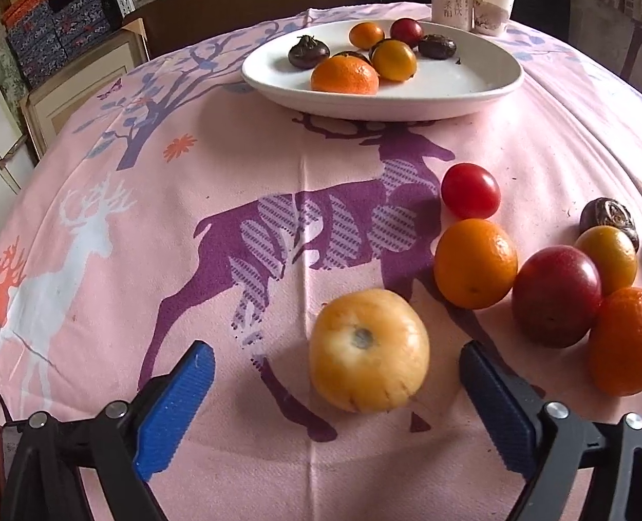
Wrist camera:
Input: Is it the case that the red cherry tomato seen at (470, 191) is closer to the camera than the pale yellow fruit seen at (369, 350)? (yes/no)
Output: no
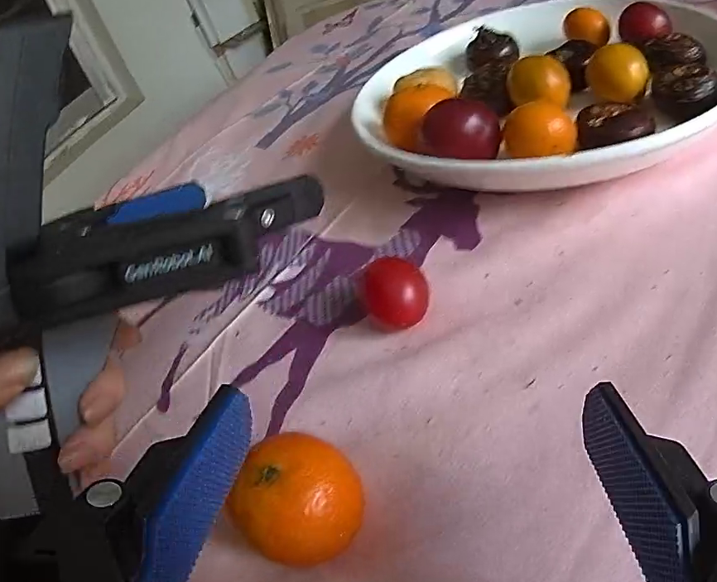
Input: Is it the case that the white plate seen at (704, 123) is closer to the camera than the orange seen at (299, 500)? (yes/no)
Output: no
